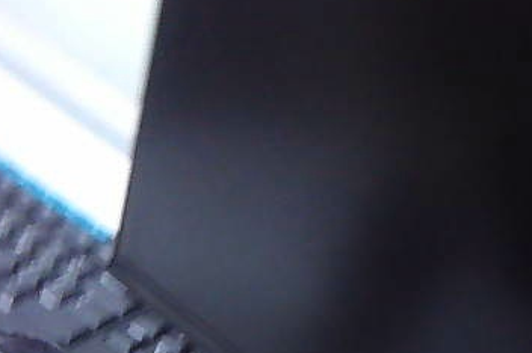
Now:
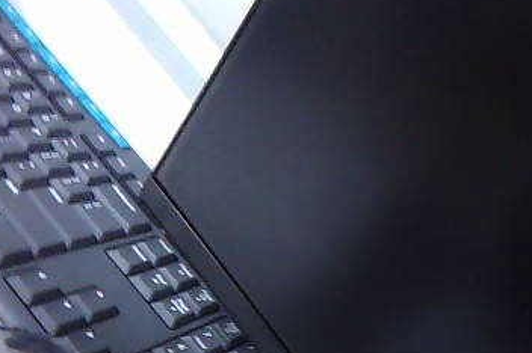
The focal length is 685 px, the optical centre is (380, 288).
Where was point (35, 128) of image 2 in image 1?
[18, 249]
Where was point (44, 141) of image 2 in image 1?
[28, 256]
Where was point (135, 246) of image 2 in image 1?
[130, 324]
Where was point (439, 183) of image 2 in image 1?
[344, 187]
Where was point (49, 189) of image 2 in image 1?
[38, 300]
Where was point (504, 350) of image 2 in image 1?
[452, 326]
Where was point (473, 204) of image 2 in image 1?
[379, 197]
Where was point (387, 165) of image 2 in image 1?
[297, 184]
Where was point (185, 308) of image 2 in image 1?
out of view
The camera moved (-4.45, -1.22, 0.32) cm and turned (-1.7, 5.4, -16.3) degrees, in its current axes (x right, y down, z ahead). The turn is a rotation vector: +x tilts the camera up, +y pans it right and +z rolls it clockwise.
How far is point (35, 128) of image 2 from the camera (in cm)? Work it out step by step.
Same point in image 1: (18, 249)
Lens distortion: small
With the camera's turn undone = (18, 249) rotated by (1.7, -5.4, 16.3) degrees = (-40, 110)
Shift in x = -40 - 35 = -75 px
Pixels from centre = -40 - 380 = -420 px
Depth = (focal length · move right - pixels from centre · move ahead) / shift = (685 · (-4.45) - (-420) · 0.32) / (-75) = (-3048.25 - (-134.4)) / (-75) = -2913.85 / (-75) = 38.9 cm
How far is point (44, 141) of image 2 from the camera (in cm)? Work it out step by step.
Same point in image 1: (28, 256)
Lens distortion: small
With the camera's turn undone = (28, 256) rotated by (1.7, -5.4, 16.3) degrees = (-31, 121)
Shift in x = -31 - 44 = -75 px
Pixels from centre = -31 - 380 = -411 px
Depth = (focal length · move right - pixels from centre · move ahead) / shift = (685 · (-4.45) - (-411) · 0.32) / (-75) = (-3048.25 - (-131.52)) / (-75) = -2916.73 / (-75) = 38.9 cm
